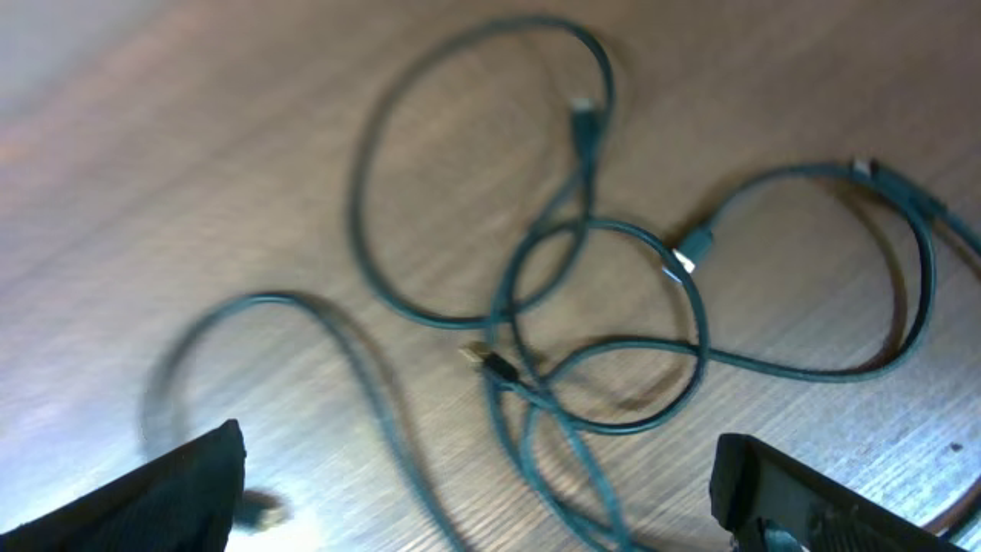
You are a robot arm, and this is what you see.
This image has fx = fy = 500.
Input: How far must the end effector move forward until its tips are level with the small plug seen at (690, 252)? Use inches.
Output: 6.9
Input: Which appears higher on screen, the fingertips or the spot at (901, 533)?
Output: the fingertips
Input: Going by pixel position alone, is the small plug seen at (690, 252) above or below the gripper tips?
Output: above
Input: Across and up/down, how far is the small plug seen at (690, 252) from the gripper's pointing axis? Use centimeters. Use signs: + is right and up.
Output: [10.9, -2.8]
